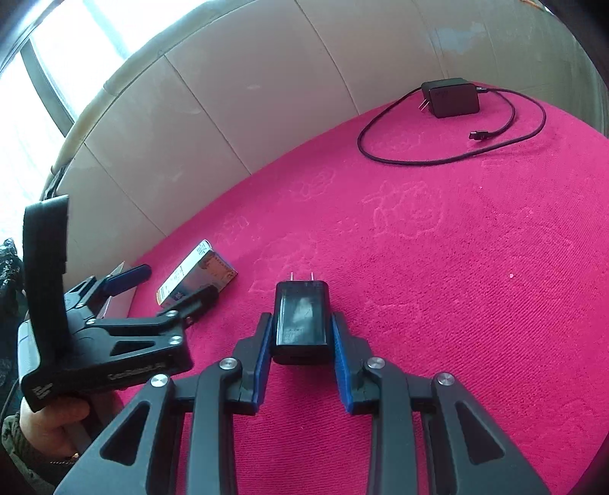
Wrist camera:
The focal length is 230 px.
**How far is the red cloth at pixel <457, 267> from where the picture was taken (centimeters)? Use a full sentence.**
The camera is separated from the red cloth at pixel <457, 267> by 11.1 centimeters.

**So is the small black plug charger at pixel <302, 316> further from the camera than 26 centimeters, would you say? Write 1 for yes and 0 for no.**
0

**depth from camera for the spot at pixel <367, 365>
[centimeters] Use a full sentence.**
In this image, the depth of the spot at pixel <367, 365> is roughly 7.6 centimeters.

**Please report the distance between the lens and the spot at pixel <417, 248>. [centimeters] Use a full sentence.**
The spot at pixel <417, 248> is at a depth of 13.3 centimeters.

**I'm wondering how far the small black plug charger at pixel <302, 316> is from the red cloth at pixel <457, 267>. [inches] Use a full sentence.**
A string stretched from the red cloth at pixel <457, 267> to the small black plug charger at pixel <302, 316> would measure 3.6 inches.

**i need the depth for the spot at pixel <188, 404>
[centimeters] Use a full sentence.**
Relative to the camera, the spot at pixel <188, 404> sits at a depth of 6.3 centimeters.

